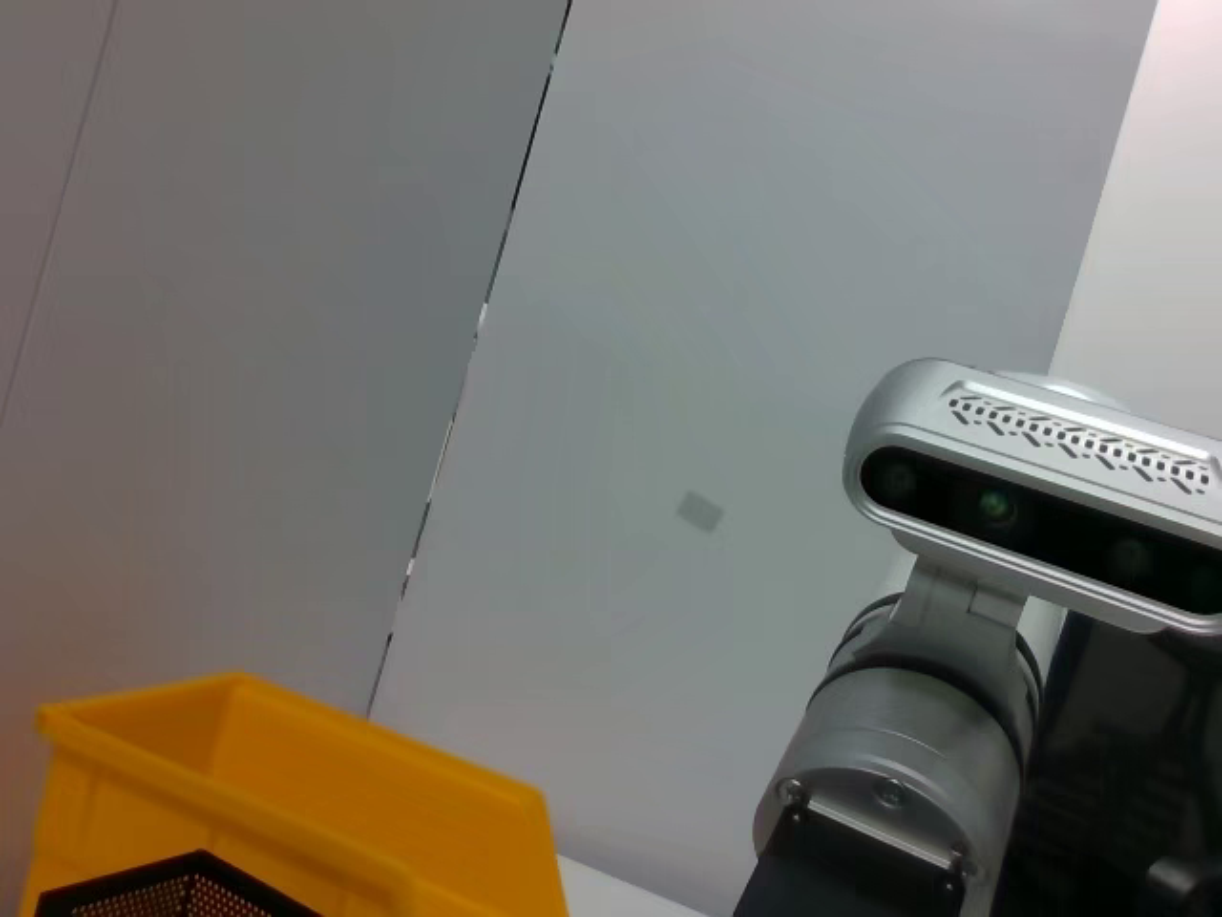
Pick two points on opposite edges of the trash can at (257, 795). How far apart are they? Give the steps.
True size ~ 21.7 cm
Opposite edges: (44, 795), (539, 795)
Size in the image = 539 - 44 = 495 px
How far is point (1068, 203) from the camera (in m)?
0.801
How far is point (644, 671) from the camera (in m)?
0.845
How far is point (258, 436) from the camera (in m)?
0.658
